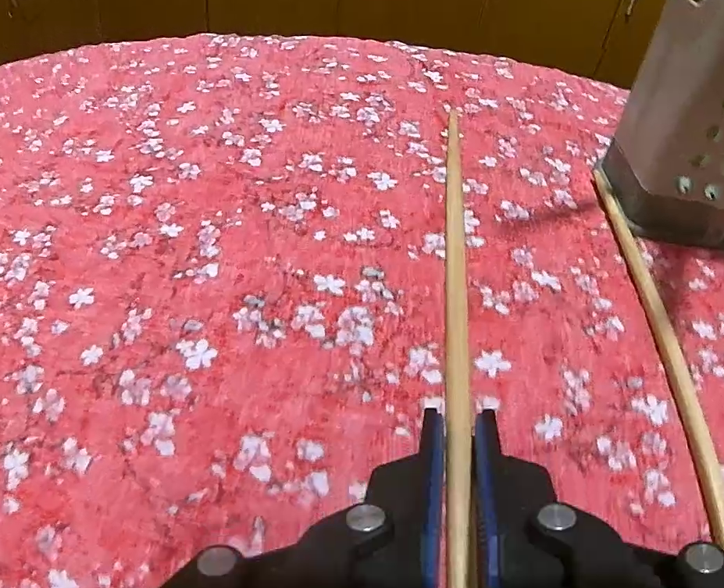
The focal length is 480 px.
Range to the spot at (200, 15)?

114.4 cm

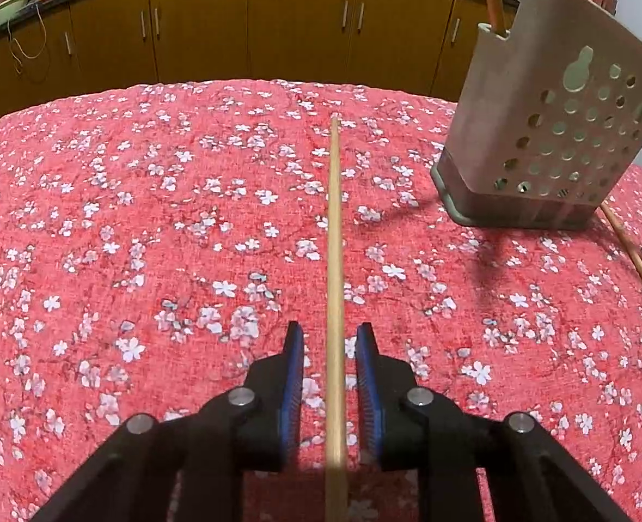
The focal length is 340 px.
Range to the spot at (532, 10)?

8.7 cm

